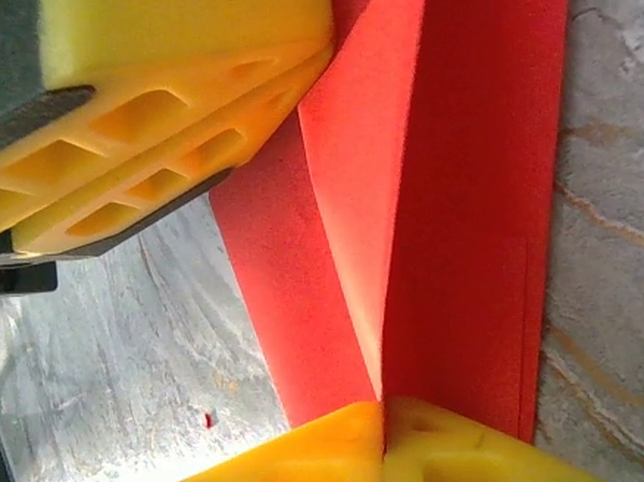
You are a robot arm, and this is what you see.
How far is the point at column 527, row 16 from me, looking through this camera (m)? 0.076
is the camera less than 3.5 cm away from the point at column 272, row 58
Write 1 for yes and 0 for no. 0
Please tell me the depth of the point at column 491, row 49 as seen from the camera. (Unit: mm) 80
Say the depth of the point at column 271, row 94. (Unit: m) 0.089
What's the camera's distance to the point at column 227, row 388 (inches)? 6.0
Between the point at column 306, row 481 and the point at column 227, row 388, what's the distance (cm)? 8.2
